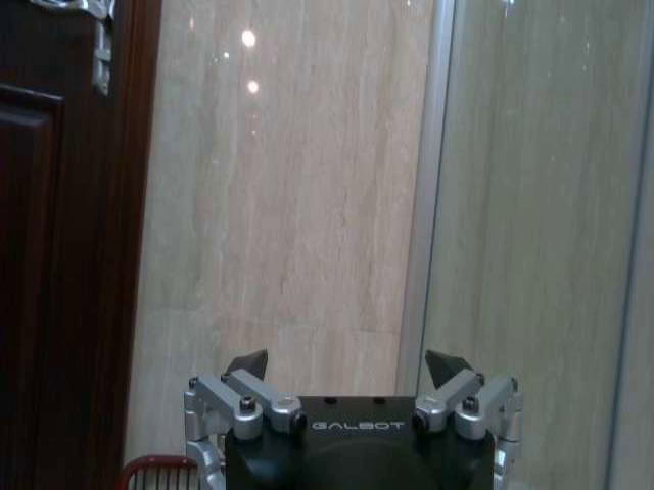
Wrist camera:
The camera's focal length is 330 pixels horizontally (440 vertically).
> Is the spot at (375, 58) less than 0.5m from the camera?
No.
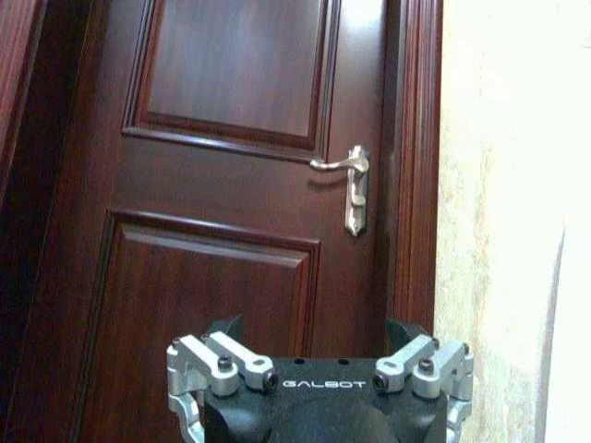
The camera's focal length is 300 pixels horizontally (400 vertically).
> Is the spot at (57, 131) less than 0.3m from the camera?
No.
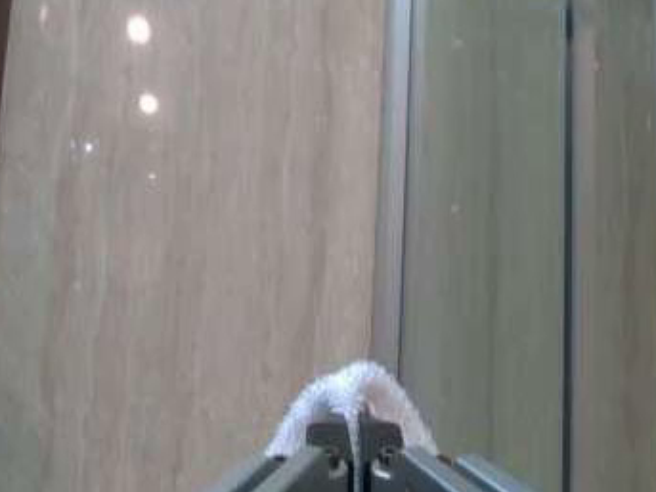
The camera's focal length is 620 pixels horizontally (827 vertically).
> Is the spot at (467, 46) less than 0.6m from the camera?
No.
